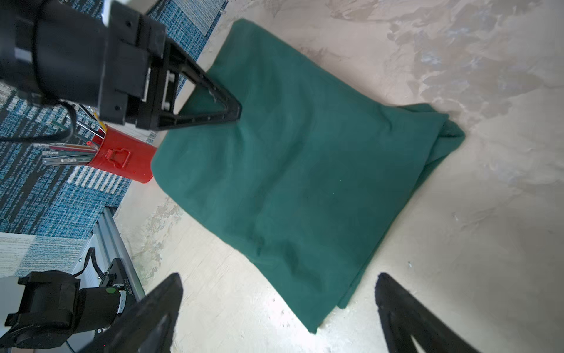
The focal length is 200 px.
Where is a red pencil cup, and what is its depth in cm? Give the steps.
Pixel: (124, 156)
Edges: (118, 174), (134, 138)
Span in the image = sqrt((134 - 118)^2 + (174 - 138)^2) = 39 px
Actual span ≈ 8.3 cm
Depth = focal length * actual span / span in the image = 200 * 8.3 / 39 = 42.6 cm
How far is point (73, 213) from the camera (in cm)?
53.4
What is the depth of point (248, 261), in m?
0.260
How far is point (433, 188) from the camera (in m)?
0.181
